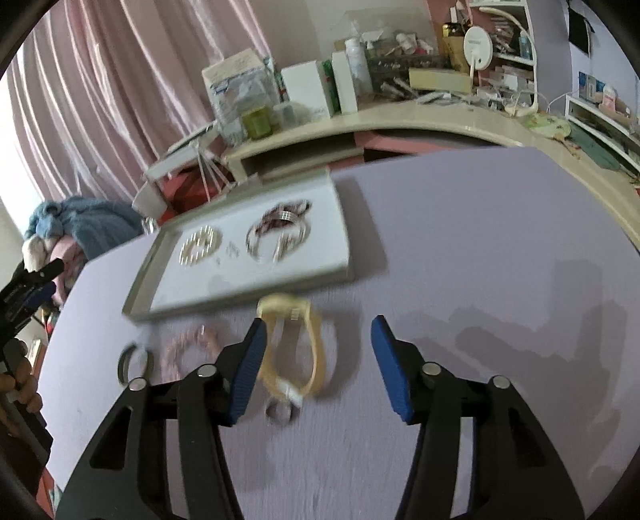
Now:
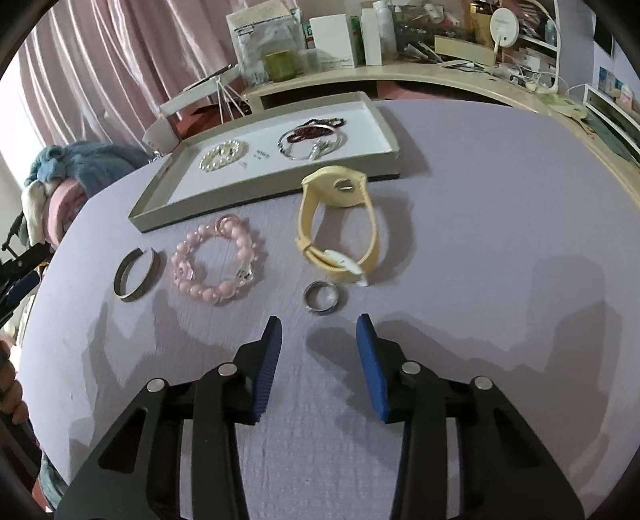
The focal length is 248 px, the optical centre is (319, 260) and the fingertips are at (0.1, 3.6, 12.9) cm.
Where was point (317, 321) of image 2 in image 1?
[276, 430]
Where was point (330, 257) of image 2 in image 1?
[279, 387]
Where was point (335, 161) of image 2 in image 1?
[287, 279]
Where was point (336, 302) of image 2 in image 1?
[290, 415]
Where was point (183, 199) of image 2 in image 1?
[165, 305]
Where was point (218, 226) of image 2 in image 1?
[197, 336]
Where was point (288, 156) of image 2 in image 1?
[255, 254]
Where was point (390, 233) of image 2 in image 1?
[339, 350]
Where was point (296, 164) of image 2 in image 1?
[260, 269]
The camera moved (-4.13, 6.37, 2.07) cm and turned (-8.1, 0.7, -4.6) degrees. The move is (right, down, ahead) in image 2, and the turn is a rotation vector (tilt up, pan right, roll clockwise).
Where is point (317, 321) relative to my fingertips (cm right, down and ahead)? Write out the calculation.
Match in image 1: (276, 430)
Lens distortion: too large to triangulate
Depth by eye ≈ 14.3 cm
Right of the camera = (x − centre x) × depth / focal length = (317 − 319) × 14.3 / 248 = -0.1 cm
Down from the camera = (y − centre y) × depth / focal length = (321 − 260) × 14.3 / 248 = 3.5 cm
From the fingertips = (right, down, depth) − fingertips = (-0.1, 3.5, 14.3) − (0.1, 3.6, 12.9) = (-0.2, -0.1, 1.4) cm
Would the fingertips close on that exact spot? maybe
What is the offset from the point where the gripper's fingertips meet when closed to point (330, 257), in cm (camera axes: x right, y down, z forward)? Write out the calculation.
Match in image 1: (279, 387)
Lens distortion: too large to triangulate
Depth by eye ≈ 14.2 cm
Right of the camera = (x − centre x) × depth / focal length = (330 − 319) × 14.2 / 248 = 0.6 cm
Down from the camera = (y − centre y) × depth / focal length = (257 − 260) × 14.2 / 248 = -0.2 cm
From the fingertips = (right, down, depth) − fingertips = (0.6, -0.2, 14.2) − (0.1, 3.6, 12.9) = (0.5, -3.8, 1.3) cm
Would the fingertips close on that exact spot? no
